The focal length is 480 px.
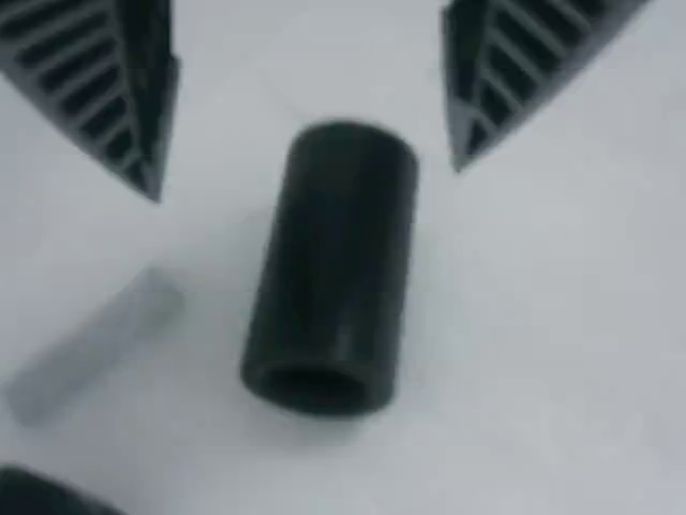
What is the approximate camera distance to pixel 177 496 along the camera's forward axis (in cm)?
22.1

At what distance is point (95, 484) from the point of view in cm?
22.4

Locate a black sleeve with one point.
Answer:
[332, 268]
